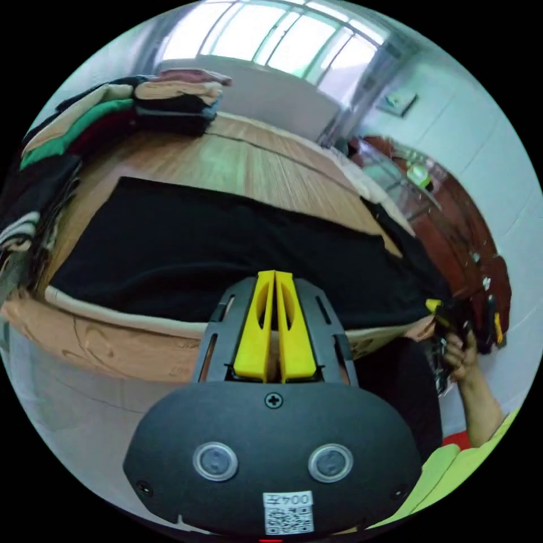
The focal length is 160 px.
- please estimate depth for pixel 185,168
Use cm. Roughly is fine.
- 36 cm
- I'm trying to figure out if pixel 237,235 or pixel 355,201 is closer to the camera. Which?
- pixel 237,235
- How far is pixel 141,296 from where the picture was taken, in cm? Roughly is fine.
- 17 cm
- In this picture, how far from the camera is pixel 344,149, in cm? Roughly is fine.
- 190 cm
- Say which is more distant from the camera: pixel 158,231 or pixel 151,323.
- pixel 158,231
- How long would a straight line from pixel 237,235 to pixel 158,231 be, in cm? Roughly is fine.
- 15 cm
